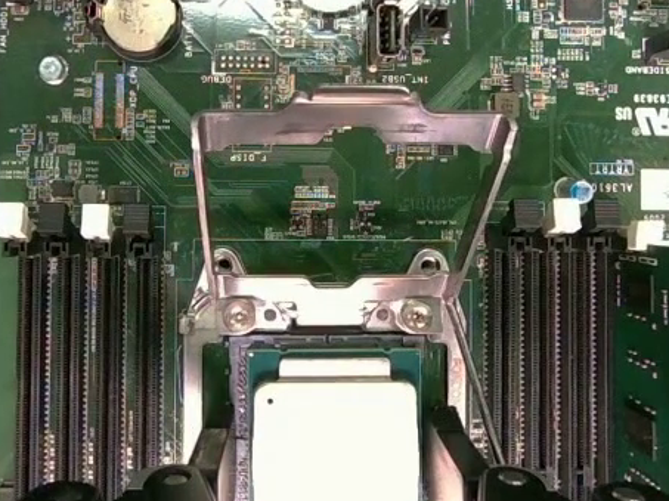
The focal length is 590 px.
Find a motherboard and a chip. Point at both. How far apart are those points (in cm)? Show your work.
Motherboard: pixel (607, 297), depth ≈ 15.4 cm
Chip: pixel (585, 6), depth ≈ 16.3 cm
Gap across the image ≈ 8.0 cm
Depth gap = 16.3 - 15.4 = 0.9 cm
Total distance = √(gap across the image² + depth gap²) = √(8.0² + 0.9²) = 8.1 cm
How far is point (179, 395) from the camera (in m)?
0.154
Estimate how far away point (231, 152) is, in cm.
15.9
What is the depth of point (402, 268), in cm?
15.9
